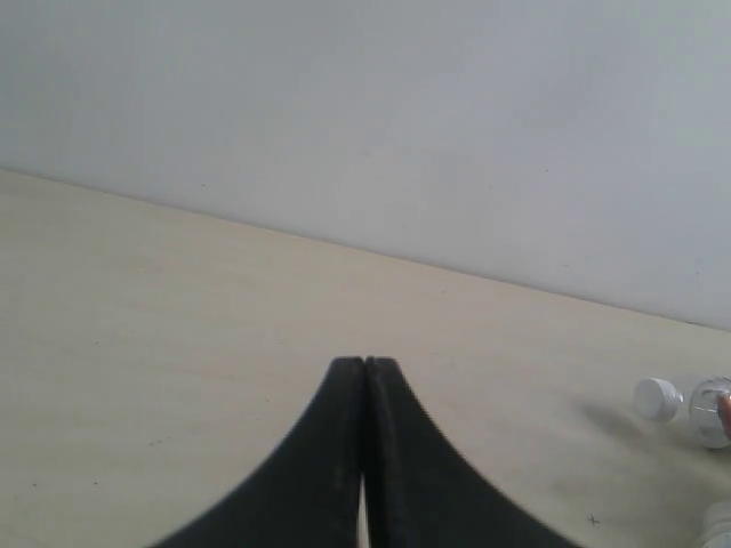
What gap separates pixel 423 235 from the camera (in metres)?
0.734

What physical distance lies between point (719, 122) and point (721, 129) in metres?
0.011

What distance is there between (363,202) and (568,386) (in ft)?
1.029

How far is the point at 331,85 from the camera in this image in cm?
62.7

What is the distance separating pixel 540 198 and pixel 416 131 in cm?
19.1

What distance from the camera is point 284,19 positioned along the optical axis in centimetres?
59.0

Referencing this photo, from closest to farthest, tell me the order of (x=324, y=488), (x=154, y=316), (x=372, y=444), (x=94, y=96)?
(x=324, y=488), (x=372, y=444), (x=154, y=316), (x=94, y=96)

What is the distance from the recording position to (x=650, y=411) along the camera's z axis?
556 millimetres

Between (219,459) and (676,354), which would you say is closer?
(219,459)

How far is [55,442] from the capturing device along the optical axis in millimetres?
343

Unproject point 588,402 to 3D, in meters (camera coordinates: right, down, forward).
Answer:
(0.227, 0.155, 0.570)

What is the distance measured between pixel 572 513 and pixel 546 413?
0.375ft

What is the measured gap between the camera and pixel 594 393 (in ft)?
1.933

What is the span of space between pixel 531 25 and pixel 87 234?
20.28 inches

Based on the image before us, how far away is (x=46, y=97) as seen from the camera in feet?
1.990

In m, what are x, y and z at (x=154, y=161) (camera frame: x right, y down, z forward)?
(-0.240, -0.101, 0.652)

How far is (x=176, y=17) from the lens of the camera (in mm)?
580

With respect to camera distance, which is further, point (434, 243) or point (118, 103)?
point (434, 243)

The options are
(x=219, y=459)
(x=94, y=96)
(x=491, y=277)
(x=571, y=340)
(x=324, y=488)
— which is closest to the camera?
(x=324, y=488)

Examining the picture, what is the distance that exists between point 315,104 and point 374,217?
0.161 metres

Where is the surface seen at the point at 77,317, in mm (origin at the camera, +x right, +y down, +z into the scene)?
(-227, 55, 450)

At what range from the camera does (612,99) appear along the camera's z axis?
66.9 cm

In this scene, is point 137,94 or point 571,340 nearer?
point 137,94
